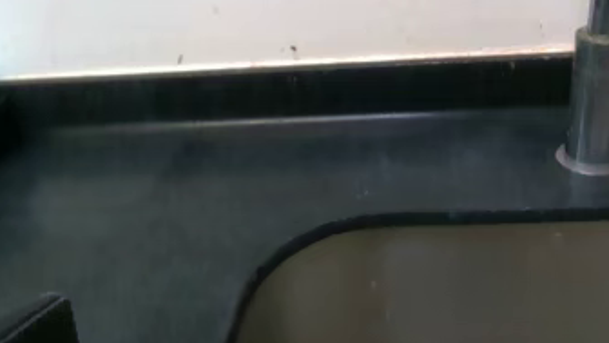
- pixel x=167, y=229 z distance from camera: 40.9 cm
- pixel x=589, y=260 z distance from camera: 35.3 cm
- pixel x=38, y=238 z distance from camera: 42.5 cm
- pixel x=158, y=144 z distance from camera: 51.3 cm
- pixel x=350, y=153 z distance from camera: 45.6 cm
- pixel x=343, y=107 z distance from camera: 50.2 cm
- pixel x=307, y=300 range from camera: 35.4 cm
